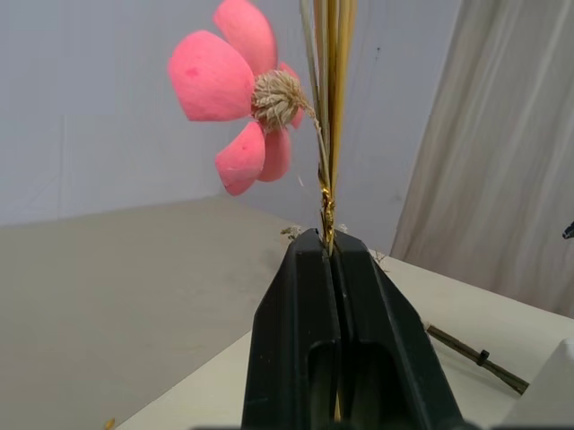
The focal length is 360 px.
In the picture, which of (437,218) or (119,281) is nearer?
(119,281)

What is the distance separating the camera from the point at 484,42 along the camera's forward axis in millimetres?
1093

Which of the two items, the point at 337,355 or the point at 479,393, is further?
the point at 479,393

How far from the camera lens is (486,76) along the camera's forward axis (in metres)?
1.10

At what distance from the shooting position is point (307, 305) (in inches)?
2.54

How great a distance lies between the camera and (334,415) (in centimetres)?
6.6

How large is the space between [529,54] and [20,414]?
1354 mm

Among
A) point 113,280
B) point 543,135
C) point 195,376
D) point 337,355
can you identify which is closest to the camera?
point 337,355

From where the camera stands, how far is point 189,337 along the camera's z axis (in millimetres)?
372

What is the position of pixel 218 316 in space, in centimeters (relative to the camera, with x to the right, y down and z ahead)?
(-8.3, 11.8, 41.8)

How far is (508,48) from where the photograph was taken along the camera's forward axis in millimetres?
1059

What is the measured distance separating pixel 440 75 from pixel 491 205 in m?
0.47

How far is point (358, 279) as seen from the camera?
0.07 m

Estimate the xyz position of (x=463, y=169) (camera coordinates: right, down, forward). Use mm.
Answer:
(592, -163, 1183)

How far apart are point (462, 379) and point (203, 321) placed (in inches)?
11.71

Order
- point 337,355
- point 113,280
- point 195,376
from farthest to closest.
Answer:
point 113,280 > point 195,376 > point 337,355

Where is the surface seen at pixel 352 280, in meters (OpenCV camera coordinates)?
(0.013, 0.013, 0.070)

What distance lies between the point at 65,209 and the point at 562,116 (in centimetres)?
127.8

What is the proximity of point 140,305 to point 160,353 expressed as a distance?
0.09m

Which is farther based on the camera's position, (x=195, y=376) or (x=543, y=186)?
(x=543, y=186)

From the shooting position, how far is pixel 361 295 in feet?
0.22

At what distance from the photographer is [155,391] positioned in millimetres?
294

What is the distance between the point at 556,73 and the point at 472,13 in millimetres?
316
